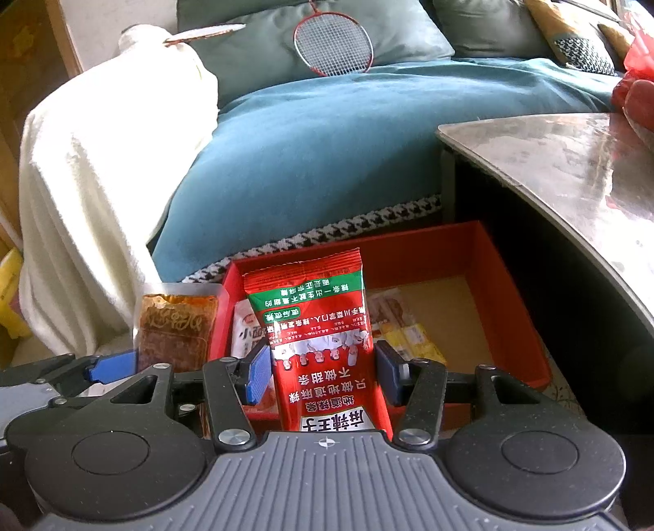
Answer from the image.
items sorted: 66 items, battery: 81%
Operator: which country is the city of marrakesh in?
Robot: marrakesh is in morocco.
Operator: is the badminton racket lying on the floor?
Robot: no, it's on the sofa
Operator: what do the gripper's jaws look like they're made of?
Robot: they look like they're made of plastic with metal screws.
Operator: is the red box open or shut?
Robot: the red box is open at the top.
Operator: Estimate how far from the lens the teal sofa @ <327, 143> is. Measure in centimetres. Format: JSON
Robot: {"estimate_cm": 31.0}
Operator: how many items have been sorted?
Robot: 66 items
